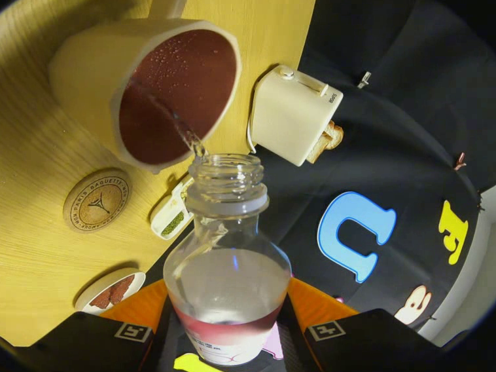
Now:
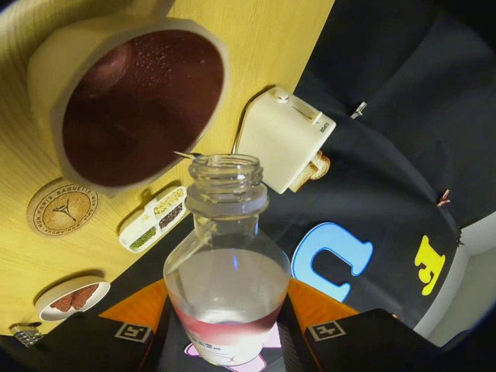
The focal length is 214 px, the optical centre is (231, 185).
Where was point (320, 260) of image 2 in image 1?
[345, 231]
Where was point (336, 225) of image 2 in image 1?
[357, 194]
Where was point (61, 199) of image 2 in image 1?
[95, 193]
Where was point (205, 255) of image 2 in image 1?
moved
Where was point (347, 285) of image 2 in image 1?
[374, 255]
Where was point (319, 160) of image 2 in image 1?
[332, 129]
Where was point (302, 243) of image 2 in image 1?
[326, 214]
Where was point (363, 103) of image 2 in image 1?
[367, 73]
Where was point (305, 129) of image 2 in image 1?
[314, 102]
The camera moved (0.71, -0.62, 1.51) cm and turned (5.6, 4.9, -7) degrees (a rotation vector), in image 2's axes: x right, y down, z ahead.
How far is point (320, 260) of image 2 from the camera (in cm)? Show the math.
Same point in image 1: (345, 231)
Lens distortion: too large to triangulate
Estimated depth ≈ 60.4 cm
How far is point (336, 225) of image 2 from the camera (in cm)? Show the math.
Same point in image 1: (357, 194)
Lens distortion: too large to triangulate
Estimated depth ≈ 66.5 cm
